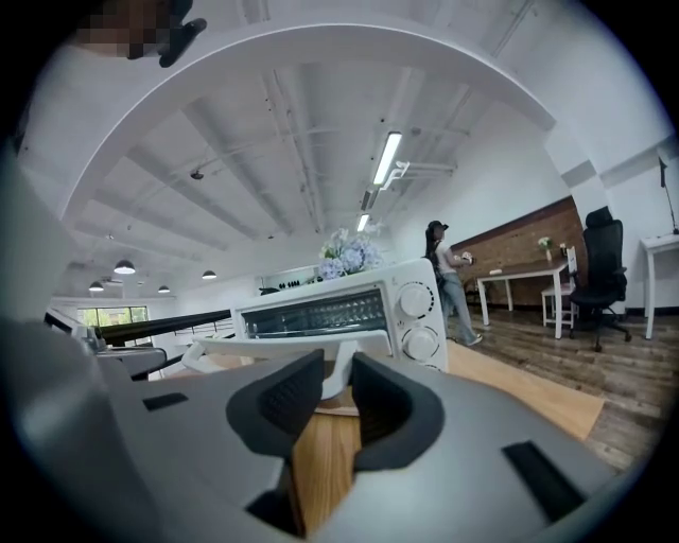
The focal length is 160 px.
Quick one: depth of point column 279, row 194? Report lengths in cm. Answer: 379.0 centimetres
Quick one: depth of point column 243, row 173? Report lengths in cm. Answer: 270.2 centimetres
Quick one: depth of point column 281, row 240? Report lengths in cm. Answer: 599.1 centimetres
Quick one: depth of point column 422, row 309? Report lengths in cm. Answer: 20.0 centimetres
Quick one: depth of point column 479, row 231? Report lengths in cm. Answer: 242.2 centimetres
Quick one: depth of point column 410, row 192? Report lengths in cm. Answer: 394.9 centimetres
